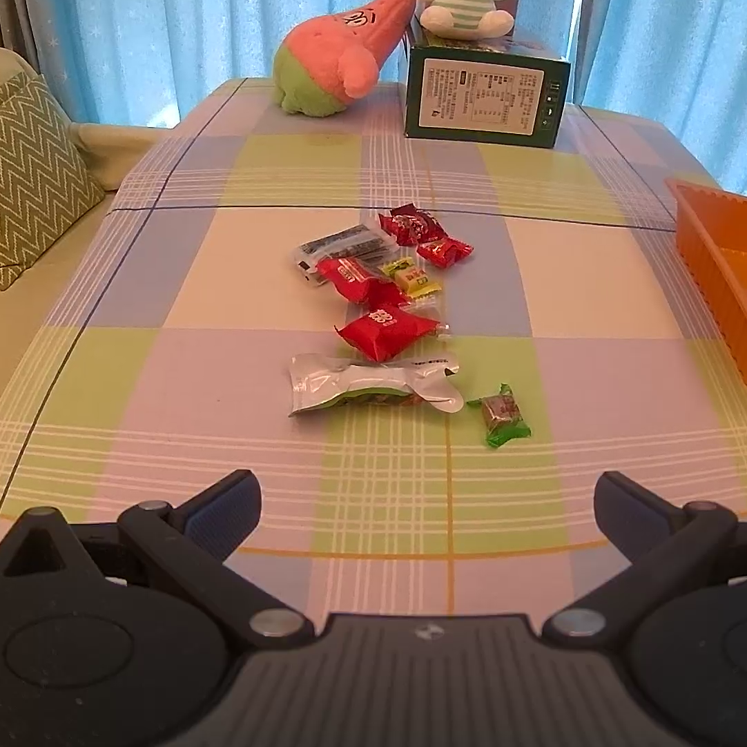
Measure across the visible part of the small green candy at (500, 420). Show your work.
True size ~ 3.2 cm
Edge pixels: (489, 396), (510, 440)
Apparent size = sqrt((510 - 489)**2 + (440 - 396)**2) = 49 px
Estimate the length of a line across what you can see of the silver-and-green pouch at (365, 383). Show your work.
True size ~ 10.7 cm
Edge pixels: (292, 384), (450, 383)
Apparent size = sqrt((450 - 292)**2 + (384 - 383)**2) = 158 px
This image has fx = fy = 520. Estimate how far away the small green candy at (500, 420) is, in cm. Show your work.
Depth = focal length * true size / apparent size = 520 * 3.2 / 49 = 34.0 cm
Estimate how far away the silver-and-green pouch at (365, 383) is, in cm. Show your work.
Depth = focal length * true size / apparent size = 520 * 10.7 / 158 = 35.2 cm
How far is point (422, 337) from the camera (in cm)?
39.2
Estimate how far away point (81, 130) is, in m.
1.015
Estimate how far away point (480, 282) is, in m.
0.444
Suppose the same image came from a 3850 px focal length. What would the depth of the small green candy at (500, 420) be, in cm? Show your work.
Depth = focal length * true size / apparent size = 3850 * 3.2 / 49 = 251.4 cm
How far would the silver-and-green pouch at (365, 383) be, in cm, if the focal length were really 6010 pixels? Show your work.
Depth = focal length * true size / apparent size = 6010 * 10.7 / 158 = 407.0 cm
